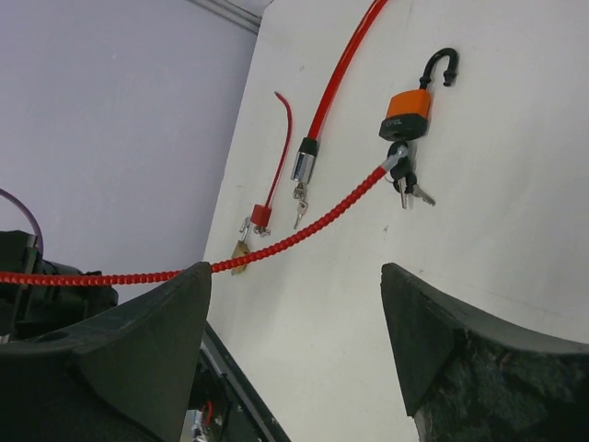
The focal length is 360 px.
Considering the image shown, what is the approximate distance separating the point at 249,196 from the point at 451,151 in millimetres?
427

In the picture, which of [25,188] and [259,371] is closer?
[259,371]

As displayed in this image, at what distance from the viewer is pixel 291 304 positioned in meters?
0.476

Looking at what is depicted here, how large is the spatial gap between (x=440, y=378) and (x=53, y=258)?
34.44 inches

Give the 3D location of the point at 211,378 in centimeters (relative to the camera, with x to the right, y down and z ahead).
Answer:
(-15.0, 26.6, 62.1)

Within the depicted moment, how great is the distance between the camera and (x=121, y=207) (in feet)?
2.653

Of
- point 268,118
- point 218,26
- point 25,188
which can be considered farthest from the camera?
point 218,26

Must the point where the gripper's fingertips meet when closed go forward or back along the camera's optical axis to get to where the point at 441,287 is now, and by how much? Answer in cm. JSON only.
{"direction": "forward", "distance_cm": 13.9}

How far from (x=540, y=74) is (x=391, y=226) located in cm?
16.6

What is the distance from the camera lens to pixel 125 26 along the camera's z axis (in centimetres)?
75.8

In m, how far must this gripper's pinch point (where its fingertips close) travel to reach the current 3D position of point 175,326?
0.060

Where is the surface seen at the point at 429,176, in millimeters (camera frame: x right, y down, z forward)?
(117, -43, 321)

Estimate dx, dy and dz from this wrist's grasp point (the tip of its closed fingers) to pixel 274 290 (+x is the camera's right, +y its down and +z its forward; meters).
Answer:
(-0.033, 0.076, 0.371)

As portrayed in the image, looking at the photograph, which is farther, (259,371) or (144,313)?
(259,371)

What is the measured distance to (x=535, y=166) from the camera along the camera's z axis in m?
0.244

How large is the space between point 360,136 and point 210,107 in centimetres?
56.1

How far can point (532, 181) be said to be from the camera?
0.243 meters

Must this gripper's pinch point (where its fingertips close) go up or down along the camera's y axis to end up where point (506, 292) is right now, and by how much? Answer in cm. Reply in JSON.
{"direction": "down", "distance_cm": 2.7}

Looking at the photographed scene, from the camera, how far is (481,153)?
280 mm

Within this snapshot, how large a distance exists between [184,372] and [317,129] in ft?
1.393

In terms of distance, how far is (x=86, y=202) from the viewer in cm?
77.4

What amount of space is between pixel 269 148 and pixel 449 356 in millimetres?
590

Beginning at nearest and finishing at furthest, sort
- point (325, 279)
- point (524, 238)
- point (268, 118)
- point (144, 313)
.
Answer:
point (144, 313) → point (524, 238) → point (325, 279) → point (268, 118)

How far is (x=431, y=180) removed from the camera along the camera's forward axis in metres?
0.318

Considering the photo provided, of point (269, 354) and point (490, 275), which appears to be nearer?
point (490, 275)

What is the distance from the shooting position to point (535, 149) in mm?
246

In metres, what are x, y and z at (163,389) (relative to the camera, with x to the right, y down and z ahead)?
(-0.035, 0.042, 0.092)
